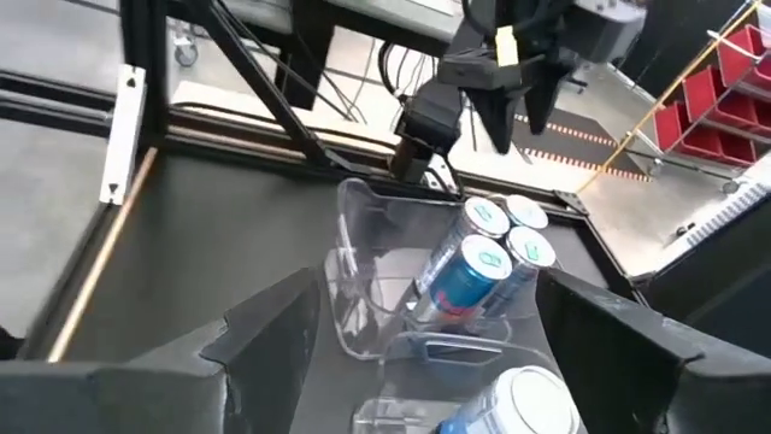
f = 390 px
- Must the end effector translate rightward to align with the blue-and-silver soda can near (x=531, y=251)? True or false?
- True.
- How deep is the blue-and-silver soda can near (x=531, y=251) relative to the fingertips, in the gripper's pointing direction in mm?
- 265 millimeters.
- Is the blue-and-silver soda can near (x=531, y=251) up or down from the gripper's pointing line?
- Down.
